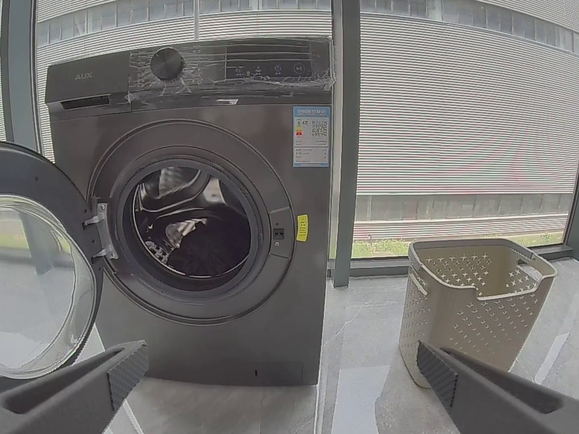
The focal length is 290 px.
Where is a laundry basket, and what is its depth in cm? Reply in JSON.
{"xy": [477, 295], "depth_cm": 54.3}
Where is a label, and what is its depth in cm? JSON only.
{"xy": [309, 120], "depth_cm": 50.2}
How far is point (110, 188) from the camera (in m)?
0.551
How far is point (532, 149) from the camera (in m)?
1.122
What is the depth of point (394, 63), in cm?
103.3
